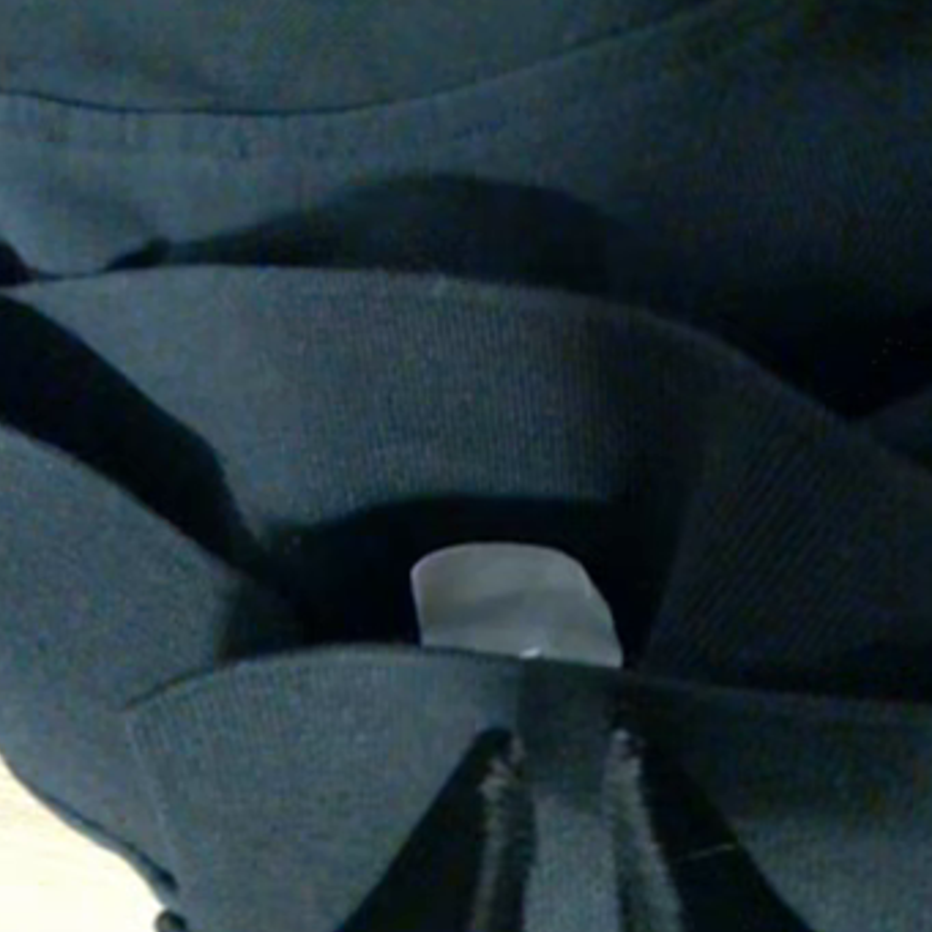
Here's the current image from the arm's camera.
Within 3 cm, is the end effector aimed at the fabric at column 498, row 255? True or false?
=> false
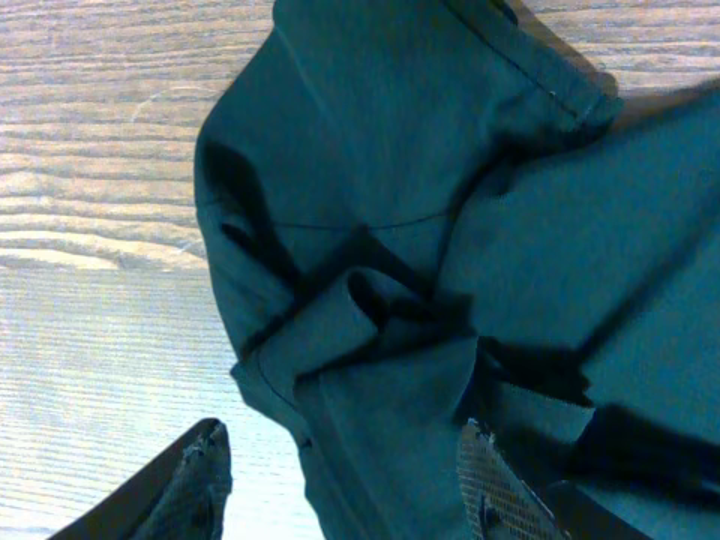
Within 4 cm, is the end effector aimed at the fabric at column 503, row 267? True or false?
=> false
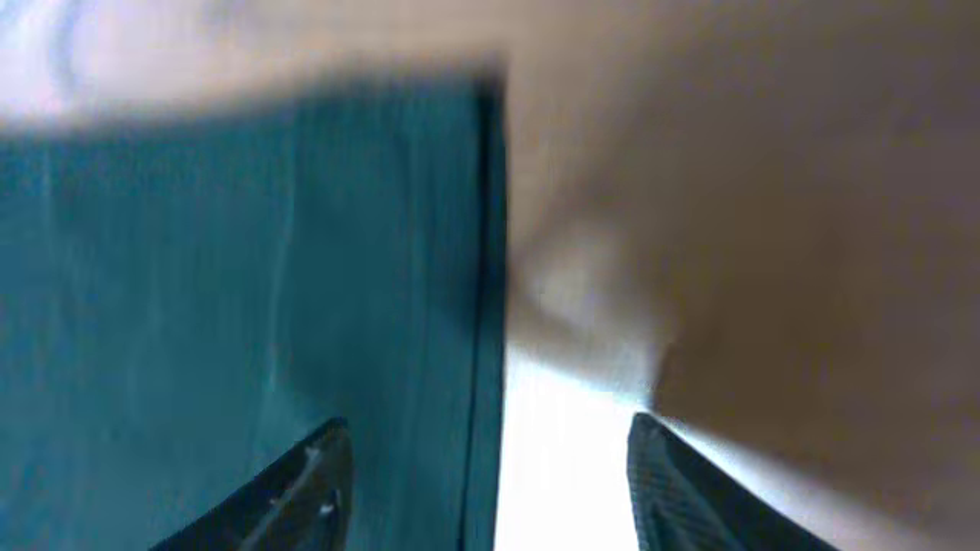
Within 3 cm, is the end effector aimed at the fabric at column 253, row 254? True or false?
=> false
